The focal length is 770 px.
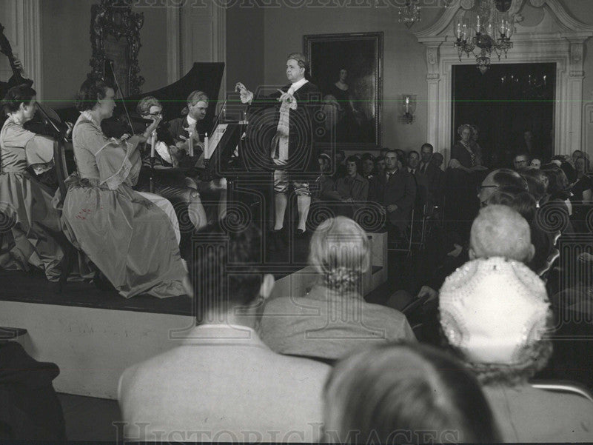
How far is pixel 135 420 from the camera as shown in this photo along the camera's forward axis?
182 centimetres

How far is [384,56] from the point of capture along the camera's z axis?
11.5 m

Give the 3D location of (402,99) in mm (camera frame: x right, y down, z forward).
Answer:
(1555, -1806, 11395)

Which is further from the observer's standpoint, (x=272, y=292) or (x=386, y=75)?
(x=386, y=75)

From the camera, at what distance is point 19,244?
16.1 ft

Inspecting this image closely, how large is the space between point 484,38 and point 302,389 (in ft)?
25.1

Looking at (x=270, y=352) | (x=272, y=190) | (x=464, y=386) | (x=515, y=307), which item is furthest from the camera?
(x=272, y=190)

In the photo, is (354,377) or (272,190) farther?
(272,190)

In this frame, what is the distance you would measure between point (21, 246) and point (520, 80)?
26.7ft

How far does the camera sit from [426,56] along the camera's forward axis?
11.3 meters

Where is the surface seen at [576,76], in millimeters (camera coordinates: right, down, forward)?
(3828, -1996, 10671)

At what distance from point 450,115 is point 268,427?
9.86 meters

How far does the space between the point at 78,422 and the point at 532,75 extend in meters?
9.10

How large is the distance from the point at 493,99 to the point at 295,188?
6053mm

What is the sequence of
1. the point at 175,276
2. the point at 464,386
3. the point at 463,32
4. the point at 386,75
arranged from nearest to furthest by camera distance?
the point at 464,386 → the point at 175,276 → the point at 463,32 → the point at 386,75

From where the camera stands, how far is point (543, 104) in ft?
36.0

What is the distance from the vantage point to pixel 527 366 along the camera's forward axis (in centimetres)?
205

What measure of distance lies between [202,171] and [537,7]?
23.0 ft

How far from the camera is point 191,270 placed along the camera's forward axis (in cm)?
218

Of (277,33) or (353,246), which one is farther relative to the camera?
(277,33)

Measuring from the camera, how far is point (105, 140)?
163 inches

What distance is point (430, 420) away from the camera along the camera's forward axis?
3.49 feet

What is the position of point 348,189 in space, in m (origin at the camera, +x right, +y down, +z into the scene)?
(0.62, -0.40, 9.28)
